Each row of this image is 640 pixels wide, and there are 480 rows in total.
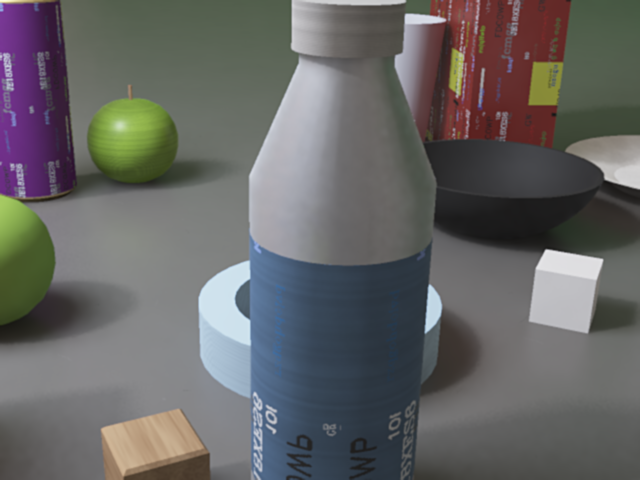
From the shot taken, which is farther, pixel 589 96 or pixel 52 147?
pixel 589 96

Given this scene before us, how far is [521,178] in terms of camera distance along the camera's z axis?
568mm

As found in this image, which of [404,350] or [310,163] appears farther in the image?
[404,350]

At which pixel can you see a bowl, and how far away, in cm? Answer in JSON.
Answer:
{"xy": [507, 178], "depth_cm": 57.2}

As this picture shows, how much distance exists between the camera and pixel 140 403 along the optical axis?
0.33m

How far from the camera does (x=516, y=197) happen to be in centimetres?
45.9

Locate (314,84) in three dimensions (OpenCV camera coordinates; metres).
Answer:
(-0.001, -0.040, 0.214)

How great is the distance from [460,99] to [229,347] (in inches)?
14.17

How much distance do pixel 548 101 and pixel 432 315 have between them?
1.006 feet

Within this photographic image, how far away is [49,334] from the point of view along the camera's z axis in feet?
1.24

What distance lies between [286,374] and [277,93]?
714mm

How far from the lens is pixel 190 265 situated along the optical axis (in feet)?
1.50

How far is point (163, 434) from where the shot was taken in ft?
0.86

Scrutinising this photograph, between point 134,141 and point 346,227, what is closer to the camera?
point 346,227

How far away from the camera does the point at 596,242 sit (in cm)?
50.6

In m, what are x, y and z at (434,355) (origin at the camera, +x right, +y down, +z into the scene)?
(0.049, 0.050, 0.353)

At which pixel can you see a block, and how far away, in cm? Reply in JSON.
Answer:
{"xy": [565, 290], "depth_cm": 39.0}

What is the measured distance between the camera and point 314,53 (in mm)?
210

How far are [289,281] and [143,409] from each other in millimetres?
130
